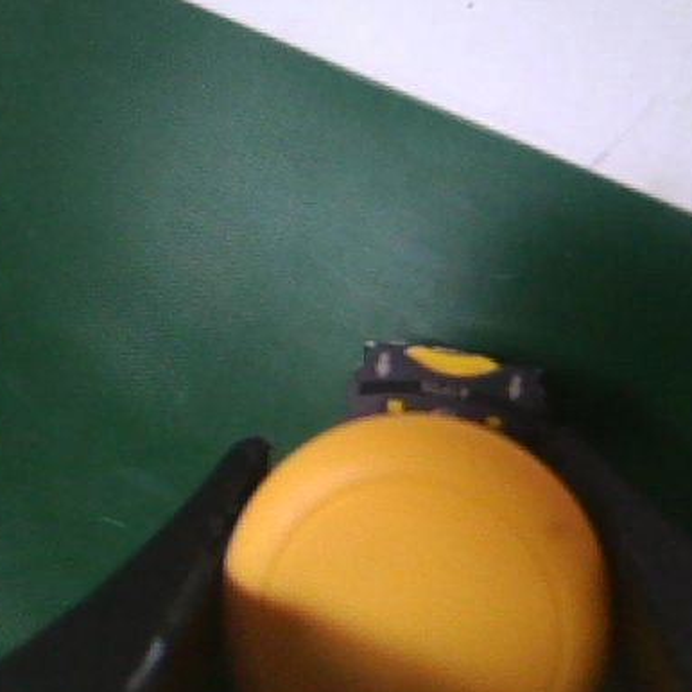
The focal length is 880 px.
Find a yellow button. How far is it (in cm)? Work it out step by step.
Pixel: (413, 565)
Edges: (226, 562), (603, 562)
Size in pixels = 603 - 226 = 377 px
Actual size: about 3.6 cm
Depth = focal length * actual size / size in pixels = 880 * 3.6 / 377 = 8.4 cm
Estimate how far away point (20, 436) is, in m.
0.18
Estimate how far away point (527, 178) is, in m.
0.16
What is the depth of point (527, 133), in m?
0.22
